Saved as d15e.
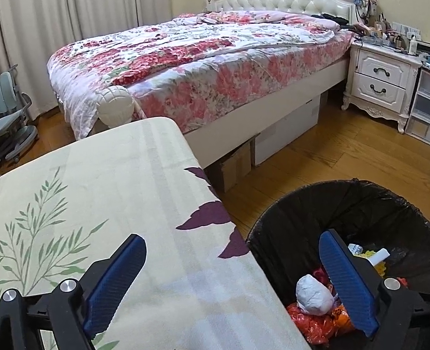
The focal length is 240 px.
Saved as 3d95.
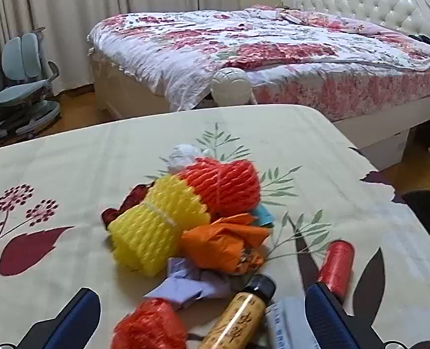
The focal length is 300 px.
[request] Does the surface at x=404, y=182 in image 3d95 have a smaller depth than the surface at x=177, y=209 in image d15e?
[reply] no
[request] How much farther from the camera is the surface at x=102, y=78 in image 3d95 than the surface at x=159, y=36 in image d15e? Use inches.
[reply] 33.3 inches
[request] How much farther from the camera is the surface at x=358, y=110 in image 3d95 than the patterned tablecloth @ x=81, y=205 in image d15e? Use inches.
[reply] 31.3 inches
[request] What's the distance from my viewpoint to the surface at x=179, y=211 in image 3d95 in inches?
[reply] 8.4 inches
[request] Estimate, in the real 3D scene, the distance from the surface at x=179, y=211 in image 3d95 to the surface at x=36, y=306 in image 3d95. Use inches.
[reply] 5.5 inches
